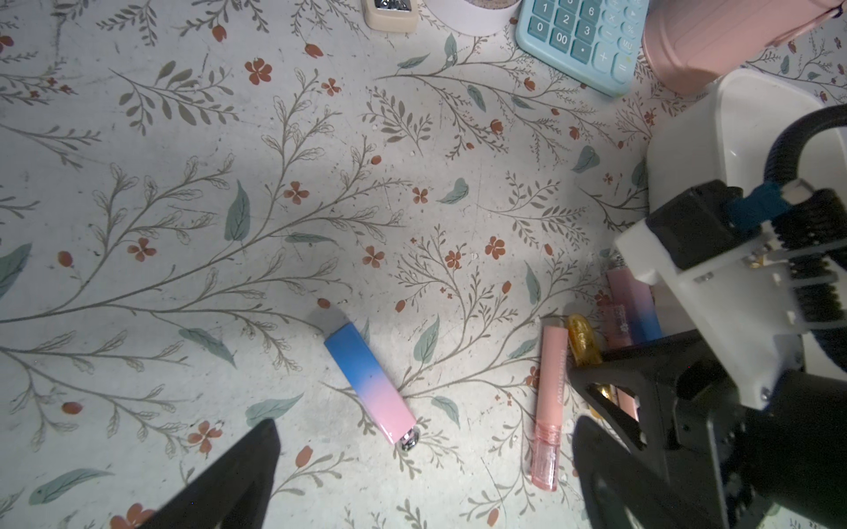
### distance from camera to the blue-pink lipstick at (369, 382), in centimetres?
17.0 cm

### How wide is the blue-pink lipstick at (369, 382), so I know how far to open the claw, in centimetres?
2.0 cm

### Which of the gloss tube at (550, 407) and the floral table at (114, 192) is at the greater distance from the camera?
The gloss tube

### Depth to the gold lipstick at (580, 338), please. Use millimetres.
219 mm

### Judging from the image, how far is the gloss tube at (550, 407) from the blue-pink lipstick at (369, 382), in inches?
5.1 in

